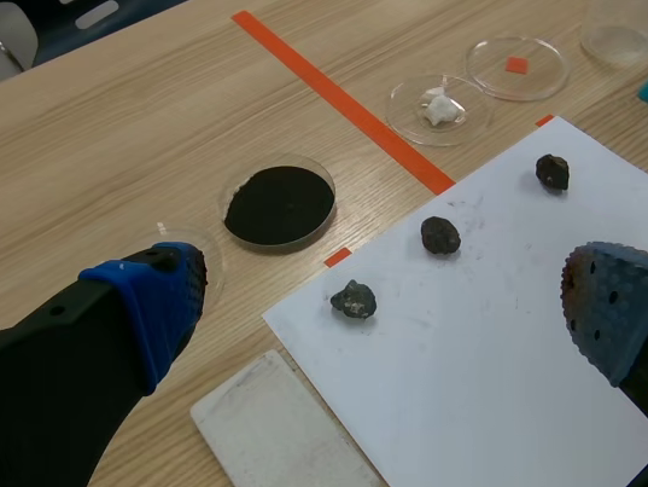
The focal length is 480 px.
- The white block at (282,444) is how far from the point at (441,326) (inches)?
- About 4.8 inches, straight-line.
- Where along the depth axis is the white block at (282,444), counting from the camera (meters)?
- Looks like 0.255 meters.
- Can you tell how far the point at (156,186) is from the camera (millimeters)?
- I'd estimate 394 millimeters.
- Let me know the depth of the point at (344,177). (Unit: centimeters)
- The point at (344,177) sits about 38.0 centimeters away.
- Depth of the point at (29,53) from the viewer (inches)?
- That's 43.0 inches.
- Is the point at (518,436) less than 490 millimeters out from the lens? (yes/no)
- yes
